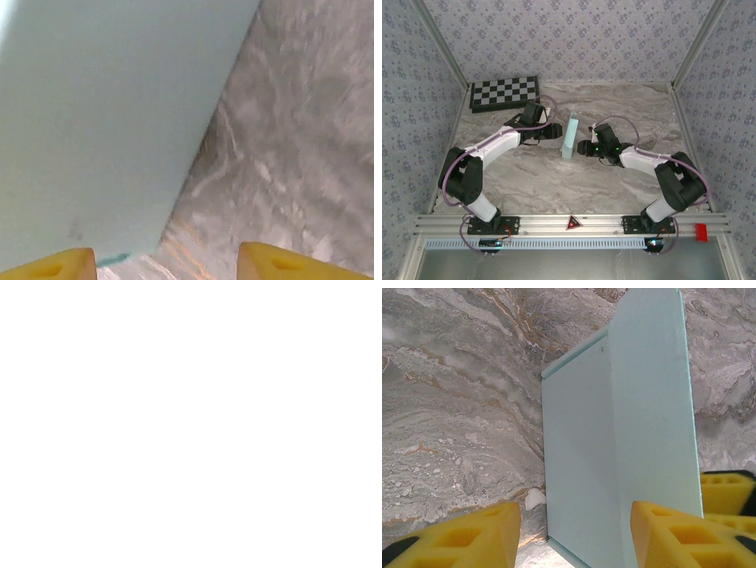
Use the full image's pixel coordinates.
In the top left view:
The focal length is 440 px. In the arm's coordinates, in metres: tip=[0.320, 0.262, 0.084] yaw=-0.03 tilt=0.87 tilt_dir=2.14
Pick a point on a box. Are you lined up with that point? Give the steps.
Box: at (82, 35)
Spot straight below the gripper: (276, 243)
Offset right in the picture ≈ -0.009 m
Offset up in the picture ≈ 0.050 m
Picture right, in the arm's axes = (cos(yaw), sin(yaw)) = (cos(-0.03), sin(-0.03)) = (1.000, -0.030)
Picture up, in the arm's axes = (-sin(yaw), cos(yaw)) = (0.030, 1.000)
Move = offset right × picture right + offset up × picture up = -0.009 × (1.000, -0.030) + 0.050 × (0.030, 1.000) = (-0.007, 0.050) m
Goal = tip + move = (0.320, 0.262) + (-0.007, 0.050) = (0.313, 0.312) m
Distance to move = √((-0.007)² + 0.050²) = 0.050 m
Lined up (within 0.02 m)? 0.050 ≥ 0.02, so no
